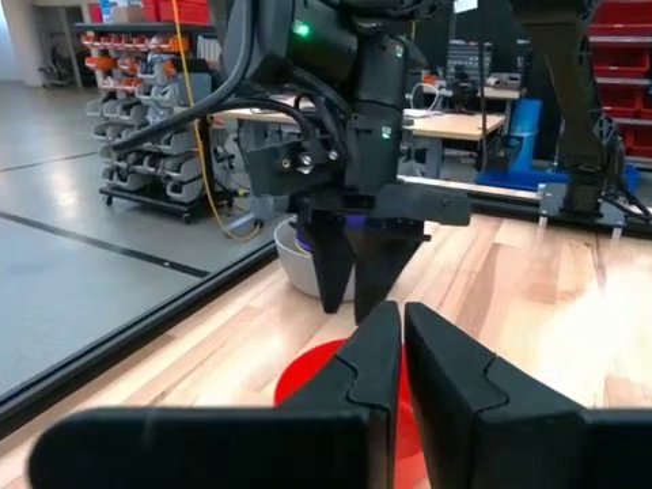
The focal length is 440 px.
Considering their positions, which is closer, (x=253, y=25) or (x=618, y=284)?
(x=253, y=25)

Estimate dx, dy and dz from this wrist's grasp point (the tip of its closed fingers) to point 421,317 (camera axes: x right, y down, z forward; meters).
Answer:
(0.001, -0.004, -0.015)

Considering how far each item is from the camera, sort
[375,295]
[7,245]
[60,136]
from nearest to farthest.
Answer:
1. [375,295]
2. [7,245]
3. [60,136]

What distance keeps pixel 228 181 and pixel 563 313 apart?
331.9 cm

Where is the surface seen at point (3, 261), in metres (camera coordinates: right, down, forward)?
(-1.844, 0.099, 2.662)

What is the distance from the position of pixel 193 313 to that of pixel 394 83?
30.1 centimetres

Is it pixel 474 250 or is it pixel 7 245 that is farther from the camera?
pixel 7 245

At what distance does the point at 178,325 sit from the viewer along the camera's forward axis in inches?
17.26

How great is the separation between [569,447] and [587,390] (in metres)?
0.373

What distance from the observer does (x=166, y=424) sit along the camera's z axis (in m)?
0.036

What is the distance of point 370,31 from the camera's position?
0.961 ft

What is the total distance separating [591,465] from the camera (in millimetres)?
33

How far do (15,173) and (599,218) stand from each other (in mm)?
5014

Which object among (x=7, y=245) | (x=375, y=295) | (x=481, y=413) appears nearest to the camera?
(x=481, y=413)

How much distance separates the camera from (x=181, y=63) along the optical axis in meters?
2.953

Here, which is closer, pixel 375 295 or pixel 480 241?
pixel 375 295

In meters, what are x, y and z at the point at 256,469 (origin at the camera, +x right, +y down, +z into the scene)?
(-0.006, 0.018, 0.036)

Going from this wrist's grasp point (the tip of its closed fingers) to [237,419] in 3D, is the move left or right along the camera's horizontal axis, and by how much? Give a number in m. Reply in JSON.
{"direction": "left", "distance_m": 0.026}

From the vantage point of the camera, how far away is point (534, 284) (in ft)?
1.638

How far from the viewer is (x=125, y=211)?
3.432m

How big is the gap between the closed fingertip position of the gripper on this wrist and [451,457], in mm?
42

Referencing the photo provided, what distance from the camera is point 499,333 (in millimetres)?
412

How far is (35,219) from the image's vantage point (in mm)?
3269

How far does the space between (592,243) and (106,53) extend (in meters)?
3.629

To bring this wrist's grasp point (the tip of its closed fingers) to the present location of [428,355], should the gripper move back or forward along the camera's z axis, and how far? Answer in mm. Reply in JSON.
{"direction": "back", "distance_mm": 28}

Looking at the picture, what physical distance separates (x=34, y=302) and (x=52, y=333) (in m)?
0.354

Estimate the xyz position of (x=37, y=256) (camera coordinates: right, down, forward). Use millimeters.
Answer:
(-1702, 69, 2733)
